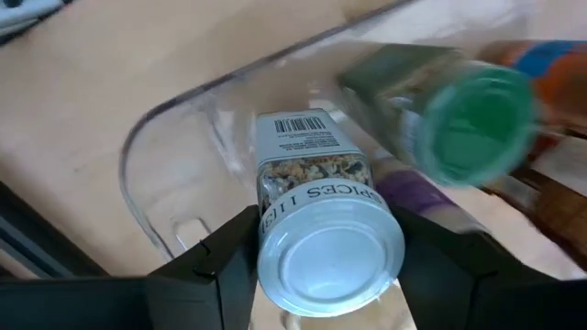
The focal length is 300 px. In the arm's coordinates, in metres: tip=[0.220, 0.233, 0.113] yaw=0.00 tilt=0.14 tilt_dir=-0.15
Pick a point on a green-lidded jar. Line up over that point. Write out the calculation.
Green-lidded jar: pixel (443, 105)
Spot straight below the gripper: (323, 217)
Error right in the image ~ 0.040 m
Error up in the image ~ 0.040 m
Image right, in the arm's axes = (cos(yaw), sin(yaw)) = (cos(0.00), sin(0.00)) = (1.000, 0.000)
Image up, in the arm's axes = (-sin(yaw), cos(yaw)) = (0.000, 1.000)
Move = error right * image right + error up * image up = 0.040 * (1.000, 0.000) + 0.040 * (0.000, 1.000) = (0.040, 0.040) m
New position = tip + move = (0.220, 0.233) + (0.040, 0.040) = (0.260, 0.273) m
Distance to move = sqrt(0.040**2 + 0.040**2) = 0.057 m
Lined up before the move (within 0.02 m)? 0.057 >= 0.02, so no
